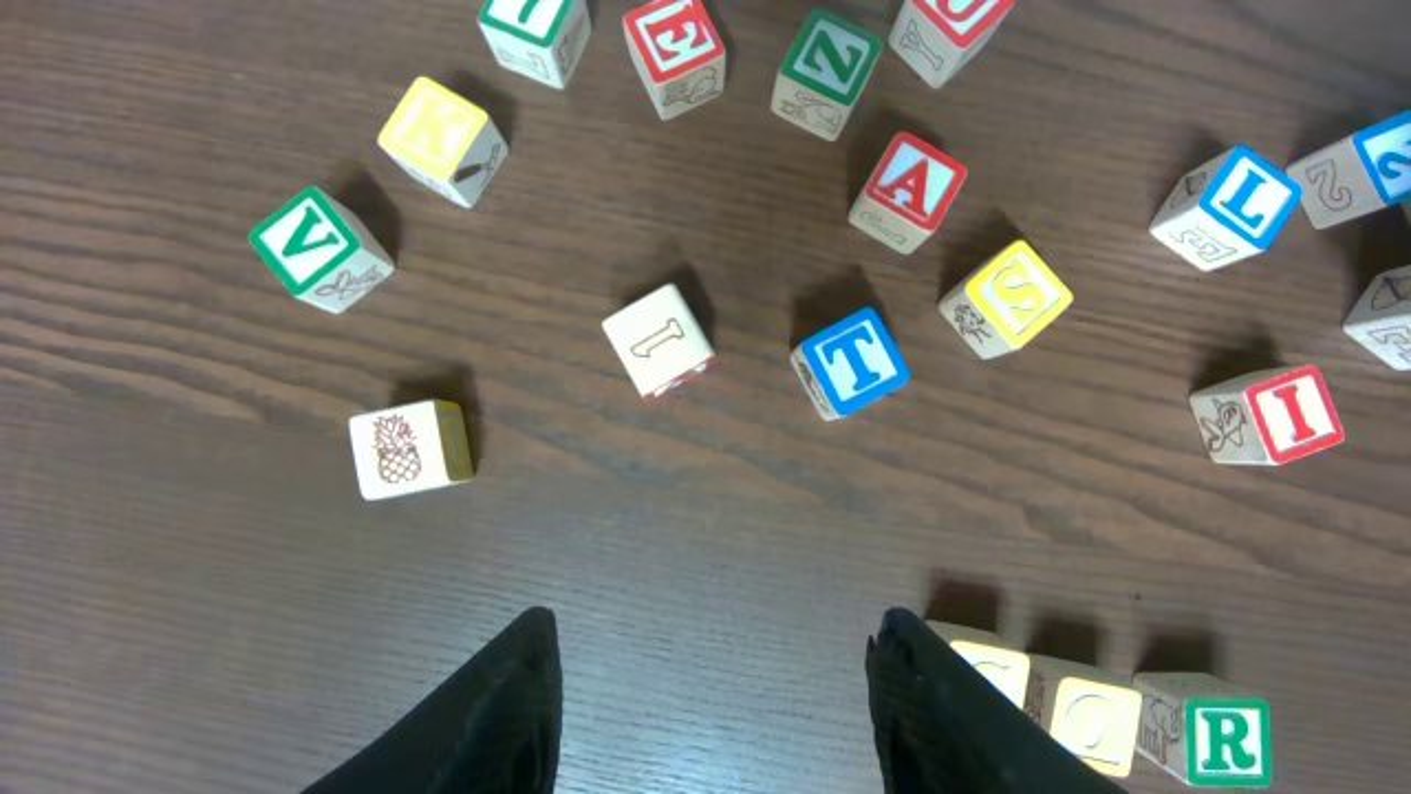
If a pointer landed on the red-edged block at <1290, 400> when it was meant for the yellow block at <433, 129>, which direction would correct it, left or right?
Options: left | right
left
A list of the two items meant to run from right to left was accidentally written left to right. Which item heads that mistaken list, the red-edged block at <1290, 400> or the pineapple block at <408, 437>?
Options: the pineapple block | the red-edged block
the pineapple block
